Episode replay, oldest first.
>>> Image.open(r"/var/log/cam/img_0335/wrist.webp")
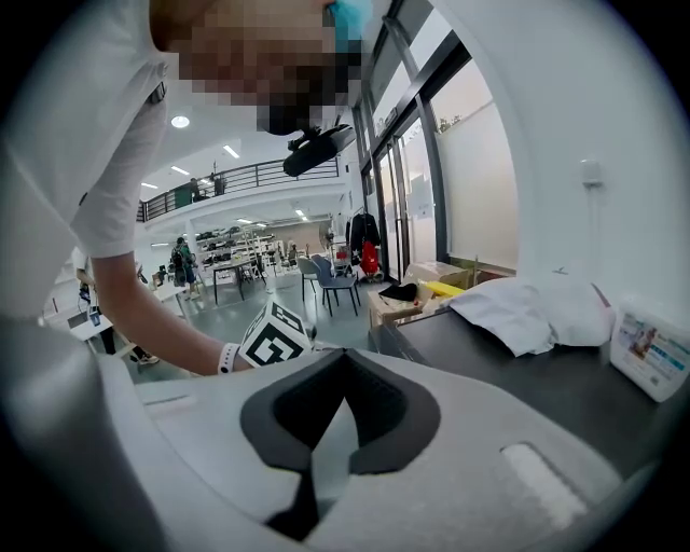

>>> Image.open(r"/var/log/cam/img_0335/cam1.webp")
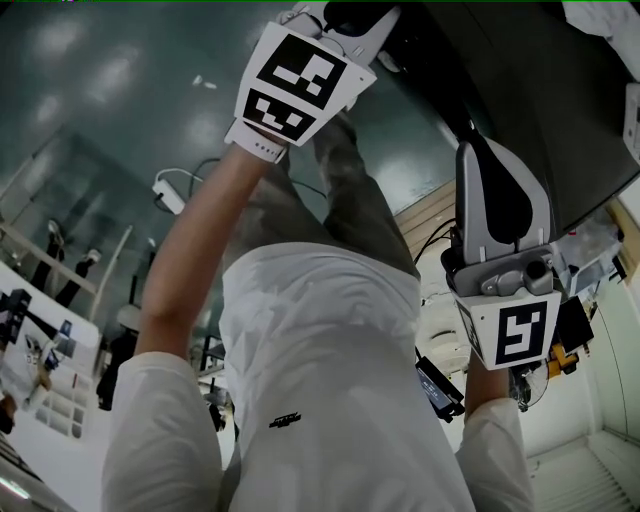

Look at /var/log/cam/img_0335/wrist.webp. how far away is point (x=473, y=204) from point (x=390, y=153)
Approximately 1.69 m.
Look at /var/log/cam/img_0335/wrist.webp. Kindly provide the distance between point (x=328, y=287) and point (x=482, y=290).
Approximately 1.77 m.
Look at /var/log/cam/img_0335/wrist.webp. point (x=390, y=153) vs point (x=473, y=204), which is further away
Point (x=390, y=153).
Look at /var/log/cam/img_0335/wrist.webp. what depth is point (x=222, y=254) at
Approximately 4.23 m.
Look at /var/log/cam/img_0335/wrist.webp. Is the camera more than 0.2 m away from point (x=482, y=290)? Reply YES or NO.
YES.
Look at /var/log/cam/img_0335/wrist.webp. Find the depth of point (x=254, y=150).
Approximately 4.01 m.
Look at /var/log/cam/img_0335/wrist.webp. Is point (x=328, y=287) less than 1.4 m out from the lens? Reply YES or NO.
NO.
